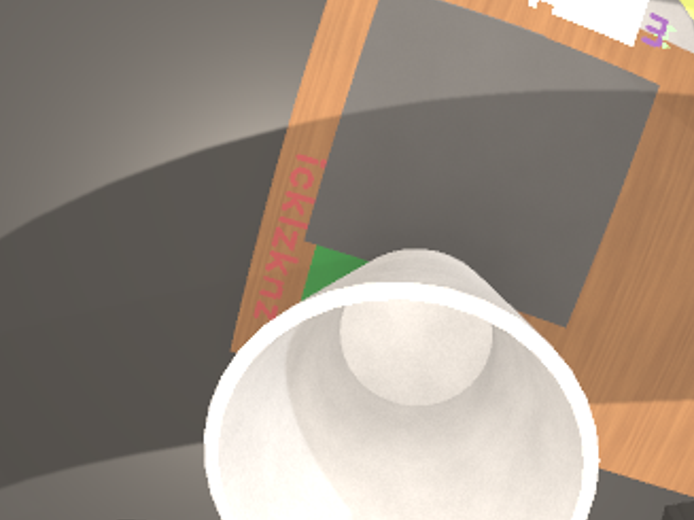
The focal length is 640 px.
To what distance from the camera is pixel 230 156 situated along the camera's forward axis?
0.198 m

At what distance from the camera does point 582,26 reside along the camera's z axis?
6.86 inches

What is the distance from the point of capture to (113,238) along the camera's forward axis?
0.687 ft

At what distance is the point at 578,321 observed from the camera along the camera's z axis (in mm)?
192

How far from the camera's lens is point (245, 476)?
0.129m

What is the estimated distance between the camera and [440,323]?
0.195m

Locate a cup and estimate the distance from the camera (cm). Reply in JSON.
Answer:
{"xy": [402, 446], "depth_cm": 18.0}

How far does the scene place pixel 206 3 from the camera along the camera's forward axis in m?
0.189
